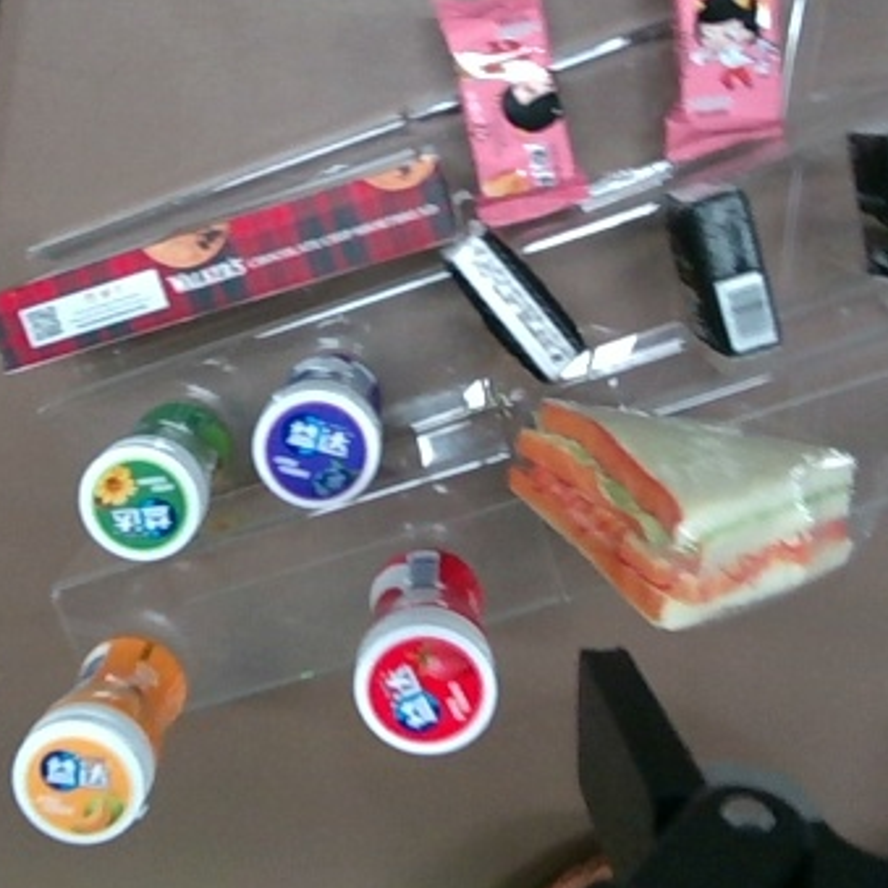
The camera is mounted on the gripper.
To put the sandwich @ 700,519 at the image centre by turning the camera, should the camera turn left or right? right
In which direction, rightward or leftward from the camera, would a sideways sweep of the pink snack packet @ 496,37 bring it into contact with the sandwich @ 700,519? rightward
Flicking between left and right images of a stereo camera here, which would appear to jump less: the pink snack packet @ 496,37 or the sandwich @ 700,519? the pink snack packet
